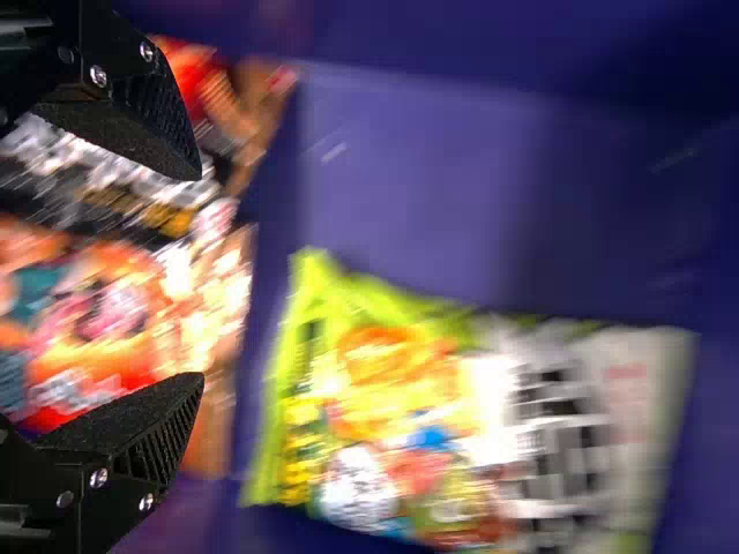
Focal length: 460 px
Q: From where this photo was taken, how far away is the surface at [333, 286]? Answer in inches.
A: About 10.0 in.
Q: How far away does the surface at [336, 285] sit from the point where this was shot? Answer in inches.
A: About 10.0 in.
